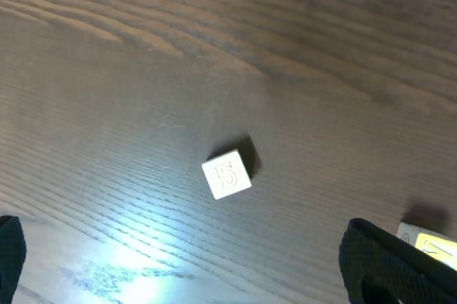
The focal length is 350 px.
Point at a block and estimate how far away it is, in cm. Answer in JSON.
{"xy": [226, 176], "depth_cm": 27.0}
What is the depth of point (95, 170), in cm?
32.1
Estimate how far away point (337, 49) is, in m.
0.29
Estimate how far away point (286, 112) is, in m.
0.29
